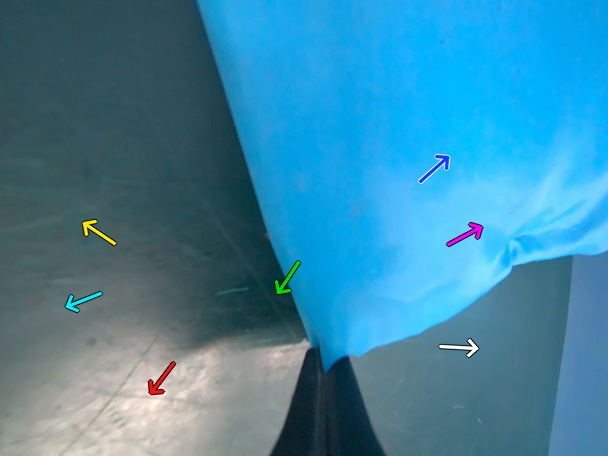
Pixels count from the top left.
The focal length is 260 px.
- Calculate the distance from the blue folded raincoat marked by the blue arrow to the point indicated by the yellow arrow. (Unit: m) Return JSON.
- {"estimate_m": 0.12}
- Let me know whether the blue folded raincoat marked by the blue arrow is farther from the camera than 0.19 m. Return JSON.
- {"estimate": false}
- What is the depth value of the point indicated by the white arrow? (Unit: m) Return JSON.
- {"estimate_m": 0.14}
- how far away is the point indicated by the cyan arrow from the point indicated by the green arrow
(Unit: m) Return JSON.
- {"estimate_m": 0.06}
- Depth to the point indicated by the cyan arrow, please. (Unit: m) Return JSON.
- {"estimate_m": 0.08}
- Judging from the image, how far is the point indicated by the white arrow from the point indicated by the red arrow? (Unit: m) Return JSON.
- {"estimate_m": 0.16}
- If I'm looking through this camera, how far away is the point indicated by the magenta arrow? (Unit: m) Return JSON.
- {"estimate_m": 0.11}
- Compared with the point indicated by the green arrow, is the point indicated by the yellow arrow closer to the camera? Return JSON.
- {"estimate": true}
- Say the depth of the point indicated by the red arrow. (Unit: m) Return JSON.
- {"estimate_m": 0.09}
